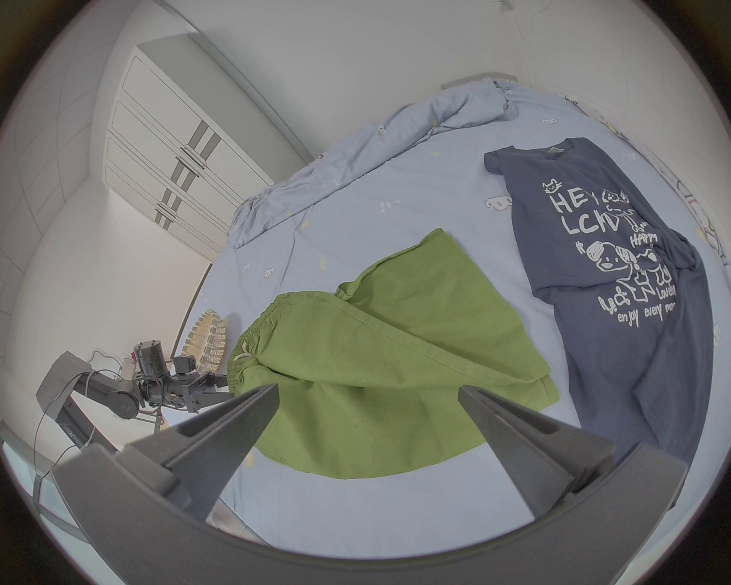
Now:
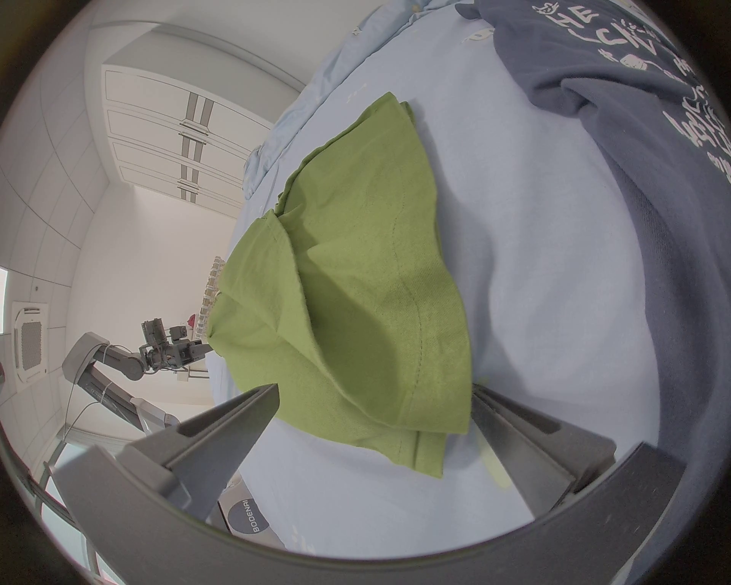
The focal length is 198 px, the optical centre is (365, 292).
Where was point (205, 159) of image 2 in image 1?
[193, 191]
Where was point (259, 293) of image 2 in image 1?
[342, 382]
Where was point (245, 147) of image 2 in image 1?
[236, 192]
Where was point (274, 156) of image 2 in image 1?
[279, 219]
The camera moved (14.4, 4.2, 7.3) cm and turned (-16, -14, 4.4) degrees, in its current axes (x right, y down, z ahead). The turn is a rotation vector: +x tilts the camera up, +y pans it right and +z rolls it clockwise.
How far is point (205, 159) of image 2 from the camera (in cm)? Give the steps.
In image 1: (193, 191)
Lens distortion: too large to triangulate
Depth: about 112.9 cm
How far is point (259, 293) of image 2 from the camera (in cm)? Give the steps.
In image 1: (342, 382)
Lens distortion: too large to triangulate
Depth: about 18.3 cm
